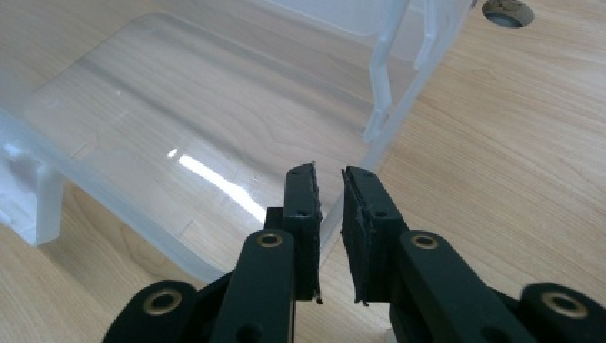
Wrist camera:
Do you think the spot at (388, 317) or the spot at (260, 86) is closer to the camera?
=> the spot at (388, 317)
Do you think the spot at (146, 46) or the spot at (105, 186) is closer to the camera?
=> the spot at (105, 186)
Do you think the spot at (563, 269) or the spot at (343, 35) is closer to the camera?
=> the spot at (563, 269)
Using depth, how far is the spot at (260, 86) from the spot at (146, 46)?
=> 14 cm
